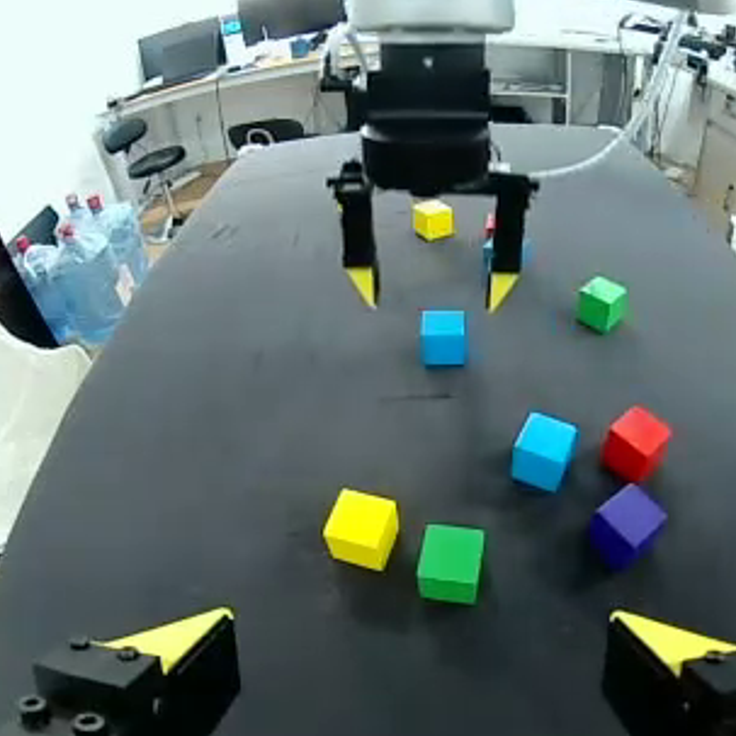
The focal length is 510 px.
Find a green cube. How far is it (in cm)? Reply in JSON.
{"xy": [453, 550], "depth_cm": 25.0}
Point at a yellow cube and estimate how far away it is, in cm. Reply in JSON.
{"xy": [360, 530], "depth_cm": 26.0}
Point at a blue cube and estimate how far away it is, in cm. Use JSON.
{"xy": [545, 448], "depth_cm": 28.7}
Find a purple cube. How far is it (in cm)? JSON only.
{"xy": [625, 525], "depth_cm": 25.0}
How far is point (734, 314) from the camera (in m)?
0.41
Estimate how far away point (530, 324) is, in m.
0.41
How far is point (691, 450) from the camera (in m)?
0.31
